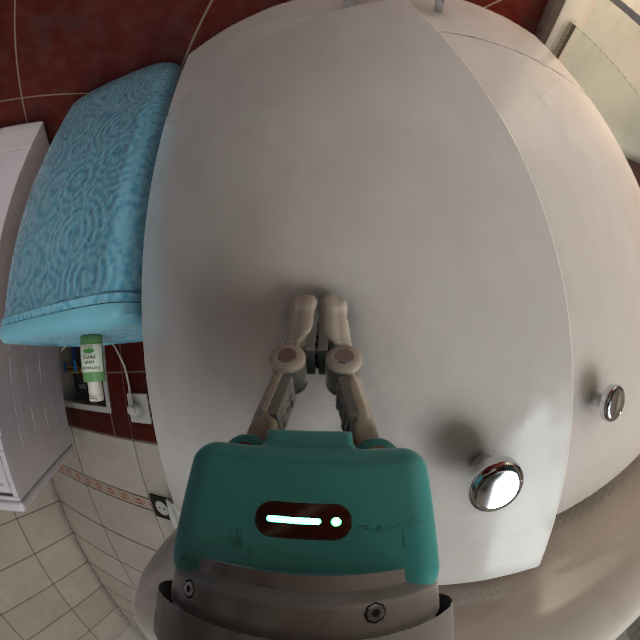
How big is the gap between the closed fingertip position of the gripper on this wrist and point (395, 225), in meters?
0.060

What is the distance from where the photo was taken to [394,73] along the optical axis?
0.125 m

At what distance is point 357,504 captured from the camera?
0.151 ft

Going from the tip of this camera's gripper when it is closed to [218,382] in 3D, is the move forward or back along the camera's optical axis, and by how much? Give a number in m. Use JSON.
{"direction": "forward", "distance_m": 0.046}

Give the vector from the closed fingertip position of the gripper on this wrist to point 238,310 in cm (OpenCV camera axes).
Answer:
(-4.8, -0.7, 3.9)

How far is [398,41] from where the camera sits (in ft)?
0.406

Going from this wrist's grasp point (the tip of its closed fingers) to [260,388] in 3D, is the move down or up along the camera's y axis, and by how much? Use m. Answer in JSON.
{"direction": "down", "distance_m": 0.038}

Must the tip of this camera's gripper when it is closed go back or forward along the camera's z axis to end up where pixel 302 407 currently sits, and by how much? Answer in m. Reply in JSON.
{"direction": "forward", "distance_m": 0.019}

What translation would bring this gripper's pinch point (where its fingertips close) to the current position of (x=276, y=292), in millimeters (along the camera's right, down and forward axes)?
(-23, -16, 27)

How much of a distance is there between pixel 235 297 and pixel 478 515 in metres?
0.188

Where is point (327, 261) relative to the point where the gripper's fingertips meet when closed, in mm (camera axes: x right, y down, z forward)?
(4, -31, 16)

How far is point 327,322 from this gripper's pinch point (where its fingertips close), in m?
0.013

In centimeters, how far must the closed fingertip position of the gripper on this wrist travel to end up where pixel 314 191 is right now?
7.6

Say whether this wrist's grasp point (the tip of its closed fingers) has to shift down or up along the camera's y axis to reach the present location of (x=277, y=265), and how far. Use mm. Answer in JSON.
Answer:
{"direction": "up", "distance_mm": 32}

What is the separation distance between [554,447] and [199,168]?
0.308 metres

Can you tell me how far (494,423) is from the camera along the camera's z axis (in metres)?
0.103

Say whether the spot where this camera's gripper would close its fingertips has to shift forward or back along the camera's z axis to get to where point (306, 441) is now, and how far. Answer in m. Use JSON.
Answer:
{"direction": "back", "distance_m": 0.058}

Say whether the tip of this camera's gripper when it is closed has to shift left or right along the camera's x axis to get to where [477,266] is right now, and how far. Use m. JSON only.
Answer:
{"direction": "right", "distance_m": 0.073}

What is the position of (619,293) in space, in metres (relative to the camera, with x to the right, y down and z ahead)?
(0.247, -0.022, 0.126)

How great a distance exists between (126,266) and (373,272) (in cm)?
28.5
